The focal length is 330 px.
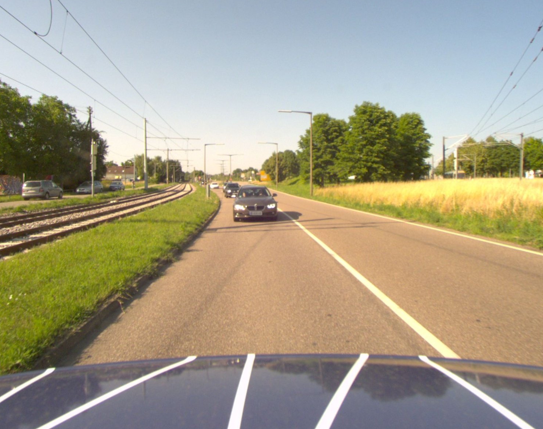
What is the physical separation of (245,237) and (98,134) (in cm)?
4493

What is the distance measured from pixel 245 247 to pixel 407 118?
42.4 metres

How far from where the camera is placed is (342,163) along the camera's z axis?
135 feet

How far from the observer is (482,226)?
952cm

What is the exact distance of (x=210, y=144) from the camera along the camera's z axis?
203 ft

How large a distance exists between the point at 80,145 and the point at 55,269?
43.9 meters

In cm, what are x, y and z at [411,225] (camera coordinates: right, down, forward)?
(468, 34, 1166)

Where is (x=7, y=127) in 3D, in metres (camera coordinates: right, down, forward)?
(-29.77, -9.77, 35.22)

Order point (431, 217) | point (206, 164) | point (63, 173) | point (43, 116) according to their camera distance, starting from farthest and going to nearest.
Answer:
1. point (206, 164)
2. point (63, 173)
3. point (43, 116)
4. point (431, 217)

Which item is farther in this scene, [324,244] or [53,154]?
[53,154]

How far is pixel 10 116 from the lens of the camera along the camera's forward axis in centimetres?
3608

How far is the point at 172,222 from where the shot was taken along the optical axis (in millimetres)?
11356

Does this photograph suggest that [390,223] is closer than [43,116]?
Yes

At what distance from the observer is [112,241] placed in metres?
7.76

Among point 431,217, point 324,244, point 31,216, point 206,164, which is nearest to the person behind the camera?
point 324,244

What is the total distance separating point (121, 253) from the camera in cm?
661

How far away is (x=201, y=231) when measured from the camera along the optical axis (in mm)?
11228

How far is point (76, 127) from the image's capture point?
3975cm

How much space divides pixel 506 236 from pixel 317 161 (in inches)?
1478

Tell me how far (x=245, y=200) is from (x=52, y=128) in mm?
35826

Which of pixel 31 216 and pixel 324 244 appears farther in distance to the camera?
pixel 31 216

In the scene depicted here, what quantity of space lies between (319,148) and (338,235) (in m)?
39.7

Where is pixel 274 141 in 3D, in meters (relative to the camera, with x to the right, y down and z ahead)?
(0.41, -13.96, 63.27)
